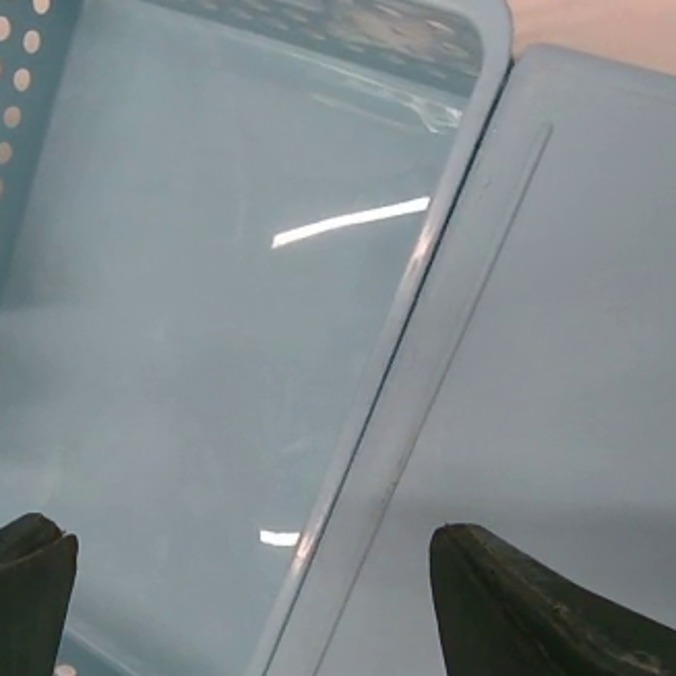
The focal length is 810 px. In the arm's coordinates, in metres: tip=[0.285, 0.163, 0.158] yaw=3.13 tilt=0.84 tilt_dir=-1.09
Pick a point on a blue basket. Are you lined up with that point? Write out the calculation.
Blue basket: at (149, 191)
Going straight down, the gripper lands at: (378, 467)
Offset right in the image ≈ -0.128 m
Offset up in the image ≈ 0.088 m
Image right, in the arm's axes = (cos(yaw), sin(yaw)) = (cos(3.13), sin(3.13)) = (-1.000, 0.012)
Image up, in the arm's axes = (-sin(yaw), cos(yaw)) = (-0.012, -1.000)
Move = offset right × image right + offset up × image up = -0.128 × (-1.000, 0.012) + 0.088 × (-0.012, -1.000) = (0.127, -0.090) m
Goal = tip + move = (0.285, 0.163) + (0.127, -0.090) = (0.412, 0.073) m
Distance to move = √(0.127² + (-0.090)²) = 0.156 m
Lined up (within 0.02 m)? 0.156 ≥ 0.02, so no
